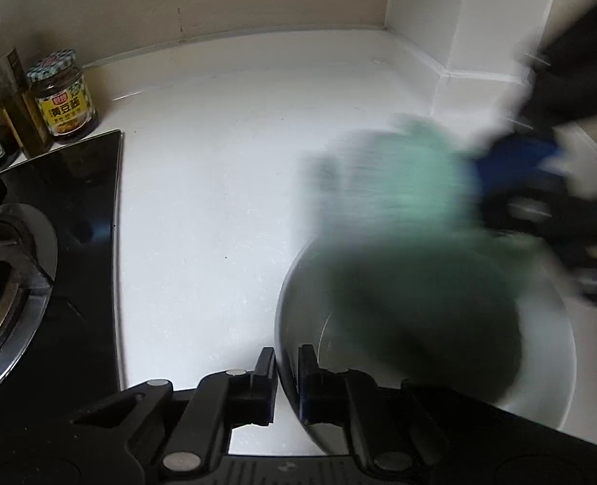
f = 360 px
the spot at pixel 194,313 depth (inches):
9.2
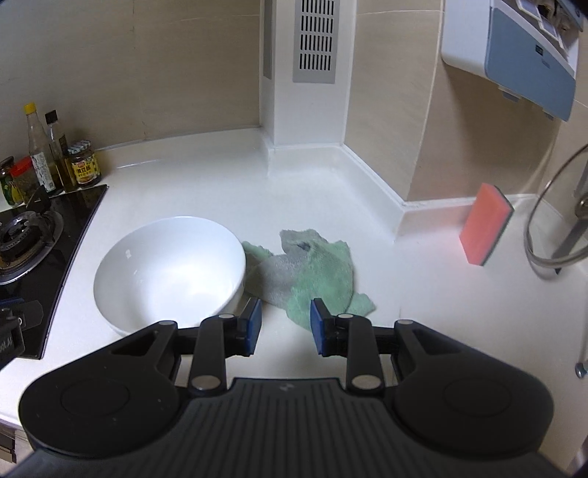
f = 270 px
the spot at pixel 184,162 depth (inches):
23.3
